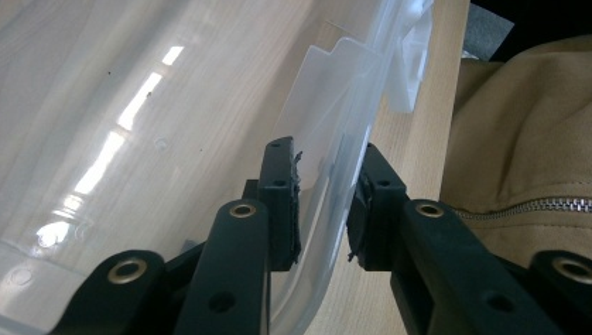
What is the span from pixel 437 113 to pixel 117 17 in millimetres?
225

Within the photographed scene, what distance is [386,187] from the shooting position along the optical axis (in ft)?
0.26

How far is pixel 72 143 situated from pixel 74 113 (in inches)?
0.68

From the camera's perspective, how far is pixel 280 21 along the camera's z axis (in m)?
0.22

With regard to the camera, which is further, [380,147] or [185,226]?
[380,147]

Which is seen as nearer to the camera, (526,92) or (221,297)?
(221,297)

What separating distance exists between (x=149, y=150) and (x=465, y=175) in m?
0.23

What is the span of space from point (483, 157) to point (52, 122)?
0.940 feet

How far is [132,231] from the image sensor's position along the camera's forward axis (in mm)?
150

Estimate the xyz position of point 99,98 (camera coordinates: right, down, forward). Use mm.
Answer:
(-108, -38, 168)

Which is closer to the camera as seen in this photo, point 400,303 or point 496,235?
point 400,303

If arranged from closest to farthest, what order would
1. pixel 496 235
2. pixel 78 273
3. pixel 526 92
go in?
pixel 78 273 → pixel 496 235 → pixel 526 92

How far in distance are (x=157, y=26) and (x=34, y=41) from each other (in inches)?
2.57

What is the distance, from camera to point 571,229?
16.3cm

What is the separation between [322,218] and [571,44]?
336 mm

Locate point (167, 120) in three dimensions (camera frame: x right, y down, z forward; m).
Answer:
(-0.073, -0.026, 0.174)

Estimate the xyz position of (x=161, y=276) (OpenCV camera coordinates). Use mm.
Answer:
(-26, 21, 60)

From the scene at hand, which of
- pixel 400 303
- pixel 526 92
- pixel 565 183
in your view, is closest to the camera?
pixel 400 303

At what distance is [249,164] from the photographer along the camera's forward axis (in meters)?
0.18

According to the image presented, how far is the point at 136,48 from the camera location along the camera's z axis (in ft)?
0.60

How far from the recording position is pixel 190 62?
0.622 feet

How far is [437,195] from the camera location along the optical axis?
204 mm

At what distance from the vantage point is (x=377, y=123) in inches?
8.31
